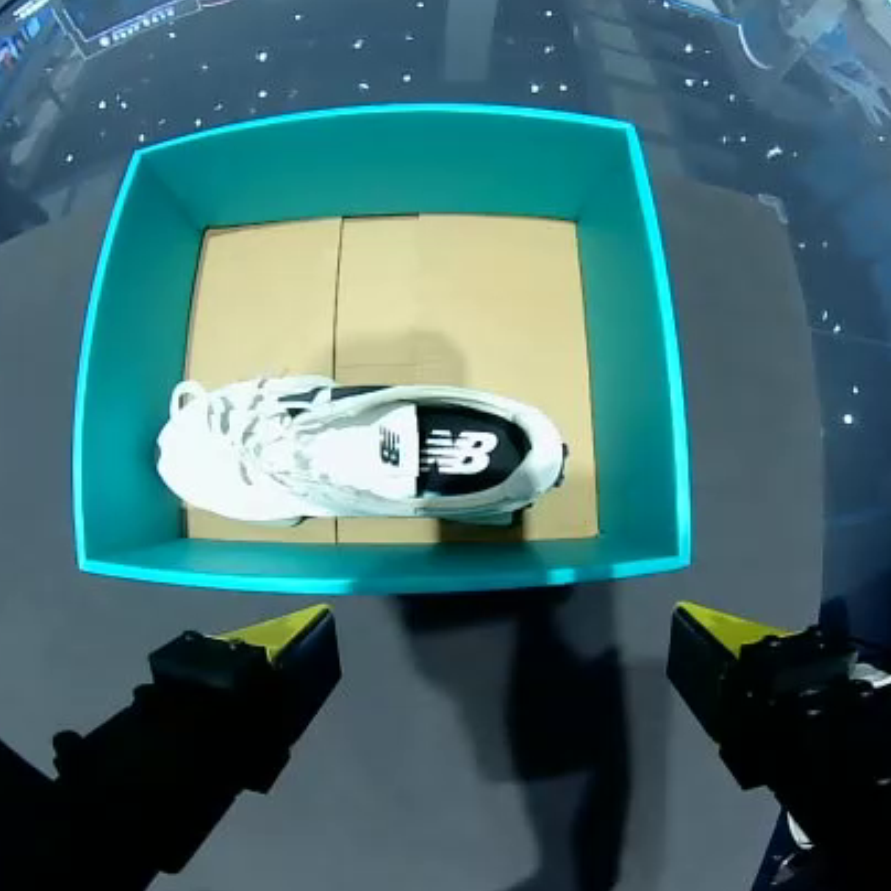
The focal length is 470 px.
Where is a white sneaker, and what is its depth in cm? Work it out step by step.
Position in the image: (285, 451)
Opposite edges: (362, 387), (362, 514)
Apparent size = 514 − 387 = 127 px
Physical size ≈ 7.4 cm
Depth = focal length × physical size / apparent size = 470 × 7.4 / 127 = 27.4 cm
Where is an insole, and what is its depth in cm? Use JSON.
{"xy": [473, 451], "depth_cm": 32.0}
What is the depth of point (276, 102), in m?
0.370
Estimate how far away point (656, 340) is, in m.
0.266
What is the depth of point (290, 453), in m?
0.264
